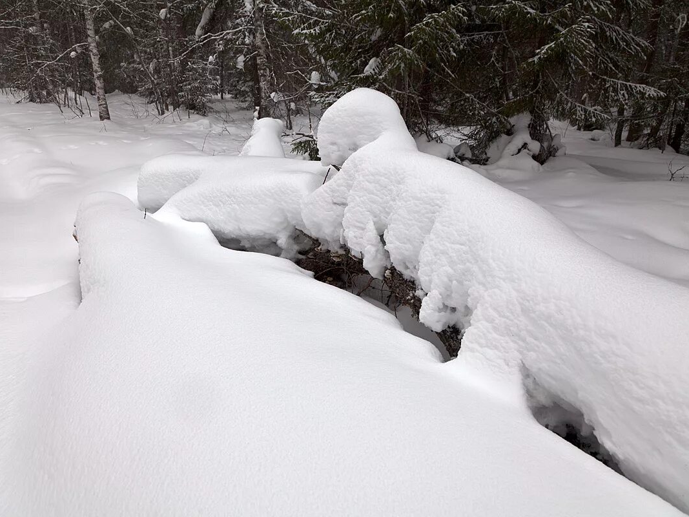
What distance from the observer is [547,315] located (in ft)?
6.15

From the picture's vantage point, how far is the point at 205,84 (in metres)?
15.2

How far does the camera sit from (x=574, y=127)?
1692 cm

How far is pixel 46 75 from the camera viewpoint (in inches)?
502

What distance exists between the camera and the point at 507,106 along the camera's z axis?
5803mm

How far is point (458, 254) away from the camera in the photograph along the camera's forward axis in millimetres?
2442

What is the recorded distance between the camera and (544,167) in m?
6.62

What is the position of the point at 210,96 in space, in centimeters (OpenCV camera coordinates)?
(-644, -777, 1728)

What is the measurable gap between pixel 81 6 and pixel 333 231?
12.7 m

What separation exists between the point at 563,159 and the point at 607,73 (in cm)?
148

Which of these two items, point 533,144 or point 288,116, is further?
point 288,116

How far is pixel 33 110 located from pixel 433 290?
19.4m

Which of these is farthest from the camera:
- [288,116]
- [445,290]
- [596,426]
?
[288,116]

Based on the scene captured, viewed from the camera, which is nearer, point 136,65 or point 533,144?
point 533,144

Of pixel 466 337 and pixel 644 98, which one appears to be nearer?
pixel 466 337

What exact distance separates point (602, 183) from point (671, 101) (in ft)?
23.6

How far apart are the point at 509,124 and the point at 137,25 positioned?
1617 centimetres

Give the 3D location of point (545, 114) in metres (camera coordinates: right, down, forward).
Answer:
(3.67, -2.64, 6.81)

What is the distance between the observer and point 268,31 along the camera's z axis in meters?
9.50

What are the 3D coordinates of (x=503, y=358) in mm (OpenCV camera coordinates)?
(860, 541, 2002)

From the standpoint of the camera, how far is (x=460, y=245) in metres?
2.43

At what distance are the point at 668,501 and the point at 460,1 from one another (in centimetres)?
631

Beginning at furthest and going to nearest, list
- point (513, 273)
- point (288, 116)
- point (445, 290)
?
point (288, 116), point (445, 290), point (513, 273)
